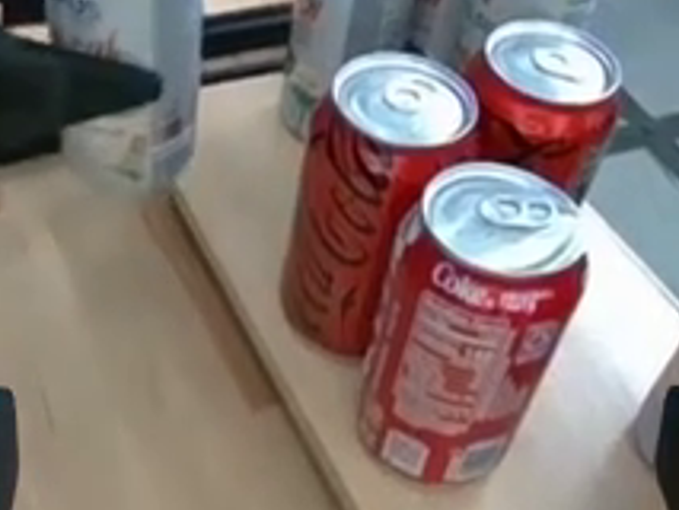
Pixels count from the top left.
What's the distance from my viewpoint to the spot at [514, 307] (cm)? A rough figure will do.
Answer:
about 34 cm
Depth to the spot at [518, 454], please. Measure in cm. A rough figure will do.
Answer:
about 44 cm
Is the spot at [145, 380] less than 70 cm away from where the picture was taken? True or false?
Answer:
true
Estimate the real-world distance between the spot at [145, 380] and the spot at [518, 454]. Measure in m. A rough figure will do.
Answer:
about 0.17 m
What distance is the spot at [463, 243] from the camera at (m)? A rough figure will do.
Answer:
about 0.34 m
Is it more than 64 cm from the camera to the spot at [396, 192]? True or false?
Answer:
false
